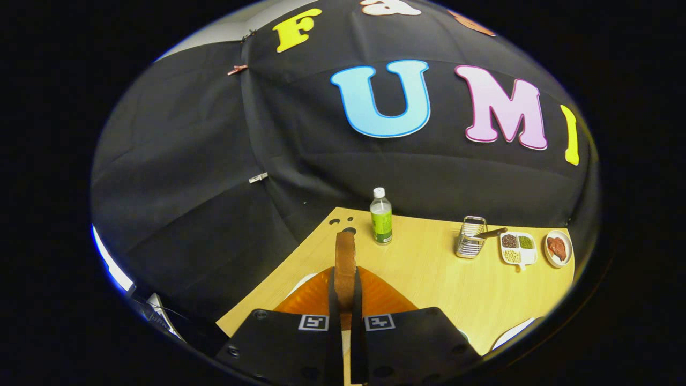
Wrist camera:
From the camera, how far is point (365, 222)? 68.3 centimeters.
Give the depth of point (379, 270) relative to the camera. 45.5 centimeters.
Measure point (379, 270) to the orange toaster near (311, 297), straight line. 41.2 centimeters.
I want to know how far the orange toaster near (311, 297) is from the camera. 9.2 centimeters.
